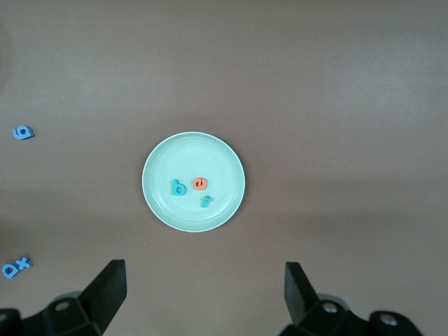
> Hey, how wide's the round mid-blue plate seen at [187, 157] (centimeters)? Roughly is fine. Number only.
20
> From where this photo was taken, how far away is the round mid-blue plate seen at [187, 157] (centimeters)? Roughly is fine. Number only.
53
